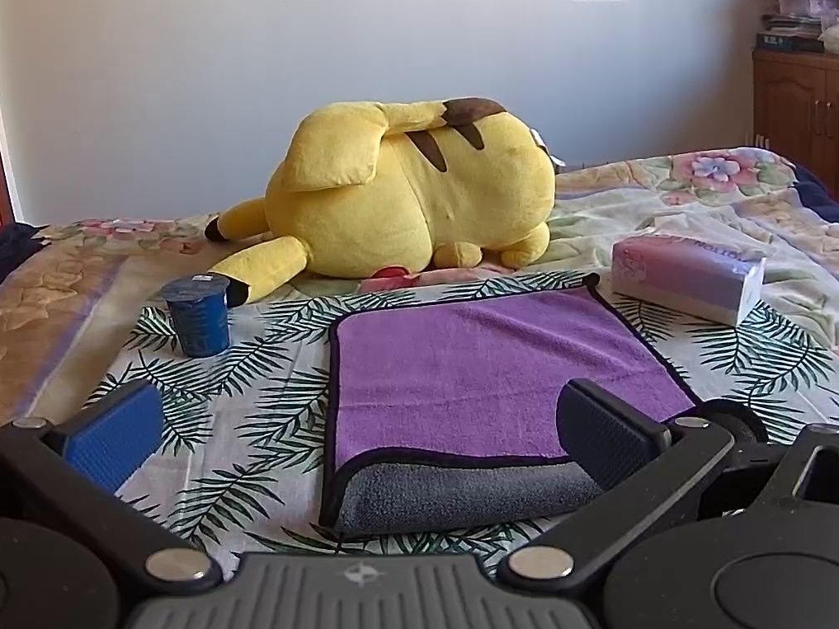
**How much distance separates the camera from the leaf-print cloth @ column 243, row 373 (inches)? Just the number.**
20.9

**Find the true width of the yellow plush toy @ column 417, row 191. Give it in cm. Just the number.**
20.6

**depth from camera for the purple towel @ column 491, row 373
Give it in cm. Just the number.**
48.8

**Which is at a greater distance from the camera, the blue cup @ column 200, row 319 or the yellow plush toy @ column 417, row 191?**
yellow plush toy

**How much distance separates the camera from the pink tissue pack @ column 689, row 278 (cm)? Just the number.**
53.7

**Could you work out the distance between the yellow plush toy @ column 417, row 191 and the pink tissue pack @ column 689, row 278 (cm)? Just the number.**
34.9

